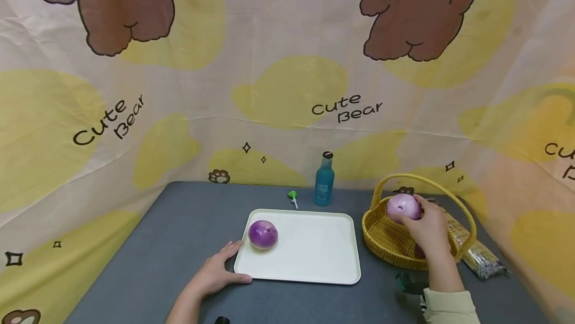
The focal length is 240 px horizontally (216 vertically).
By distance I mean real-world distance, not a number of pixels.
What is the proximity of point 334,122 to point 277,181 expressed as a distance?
0.318 meters

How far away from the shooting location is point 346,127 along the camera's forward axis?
0.675 metres

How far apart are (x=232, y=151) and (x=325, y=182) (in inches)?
12.37

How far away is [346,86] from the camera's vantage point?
59.0 centimetres

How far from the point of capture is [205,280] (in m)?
0.506

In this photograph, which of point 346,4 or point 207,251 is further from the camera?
point 207,251

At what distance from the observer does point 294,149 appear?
29.37 inches

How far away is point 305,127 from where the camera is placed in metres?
0.684

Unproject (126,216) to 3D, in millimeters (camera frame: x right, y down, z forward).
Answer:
(-430, 161, 683)

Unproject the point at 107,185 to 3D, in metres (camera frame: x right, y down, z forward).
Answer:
(-0.412, 0.060, 0.585)

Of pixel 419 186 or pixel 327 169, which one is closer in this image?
pixel 327 169

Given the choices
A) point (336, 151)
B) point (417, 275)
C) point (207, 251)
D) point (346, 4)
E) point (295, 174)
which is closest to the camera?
point (346, 4)

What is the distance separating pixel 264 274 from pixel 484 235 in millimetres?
674

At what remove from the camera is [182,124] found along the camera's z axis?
71.5cm

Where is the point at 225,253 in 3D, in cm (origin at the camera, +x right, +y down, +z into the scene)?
(-14.7, 23.9, 59.5)

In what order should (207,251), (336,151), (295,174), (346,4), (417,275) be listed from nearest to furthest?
(346,4)
(417,275)
(207,251)
(336,151)
(295,174)

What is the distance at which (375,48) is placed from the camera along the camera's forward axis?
1.722ft

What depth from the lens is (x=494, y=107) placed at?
23.83 inches

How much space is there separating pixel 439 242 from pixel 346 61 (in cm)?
46.6

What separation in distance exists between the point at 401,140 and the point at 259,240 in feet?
1.686

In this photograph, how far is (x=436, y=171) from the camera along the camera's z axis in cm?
75.6

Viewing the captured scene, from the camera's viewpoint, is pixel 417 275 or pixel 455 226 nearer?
pixel 417 275

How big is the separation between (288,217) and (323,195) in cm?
13.0
